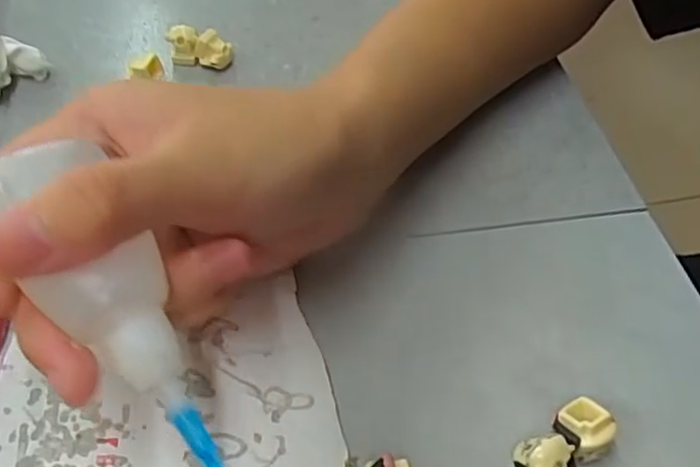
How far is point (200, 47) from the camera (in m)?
0.288
